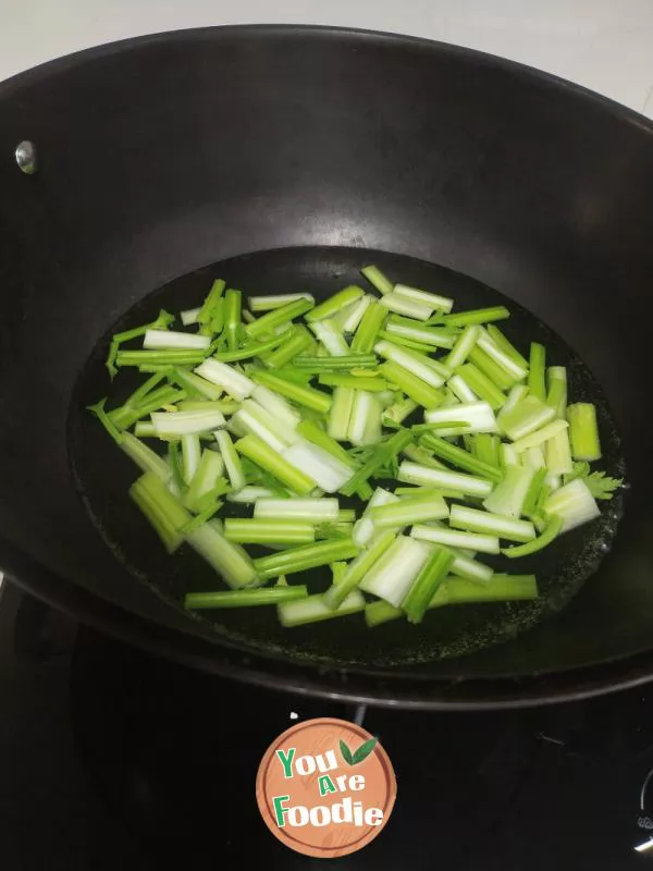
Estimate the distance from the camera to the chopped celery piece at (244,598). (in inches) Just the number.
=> 16.5
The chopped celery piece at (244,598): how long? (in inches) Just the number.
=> 1.9
